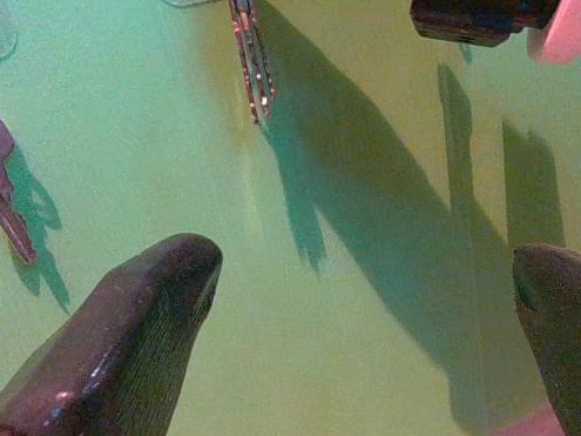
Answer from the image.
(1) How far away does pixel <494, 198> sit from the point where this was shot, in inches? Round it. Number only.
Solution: 10
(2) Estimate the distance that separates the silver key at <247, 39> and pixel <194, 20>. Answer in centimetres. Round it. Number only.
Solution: 2
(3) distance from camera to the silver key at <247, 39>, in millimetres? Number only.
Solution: 184
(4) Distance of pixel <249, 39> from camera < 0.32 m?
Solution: Yes
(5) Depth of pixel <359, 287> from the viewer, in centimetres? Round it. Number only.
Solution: 24
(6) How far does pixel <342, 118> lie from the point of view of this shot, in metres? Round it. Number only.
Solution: 0.21
